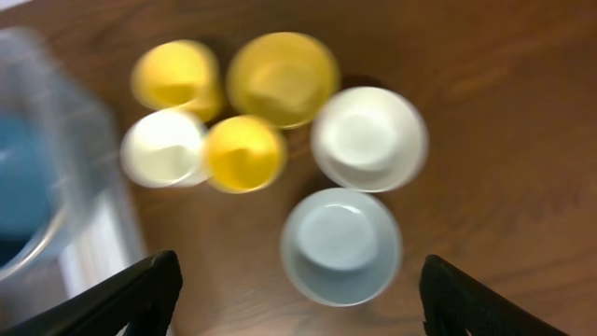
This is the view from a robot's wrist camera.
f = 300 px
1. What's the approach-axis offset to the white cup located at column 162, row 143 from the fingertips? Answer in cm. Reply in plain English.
Roughly 24.7 centimetres ahead of the tips.
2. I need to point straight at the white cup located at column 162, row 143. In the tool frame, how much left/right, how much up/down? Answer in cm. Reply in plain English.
You'd move 15.1 centimetres left and 4.6 centimetres down.
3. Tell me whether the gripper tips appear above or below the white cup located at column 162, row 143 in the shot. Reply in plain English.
In the shot, the gripper tips are below the white cup located at column 162, row 143.
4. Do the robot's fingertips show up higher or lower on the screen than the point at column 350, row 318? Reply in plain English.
The robot's fingertips are higher in the picture.
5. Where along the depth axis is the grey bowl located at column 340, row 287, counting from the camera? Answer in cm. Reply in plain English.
32.9 centimetres.
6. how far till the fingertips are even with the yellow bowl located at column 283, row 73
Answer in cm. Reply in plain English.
It's 34.1 centimetres.
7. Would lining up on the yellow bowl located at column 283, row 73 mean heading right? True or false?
false
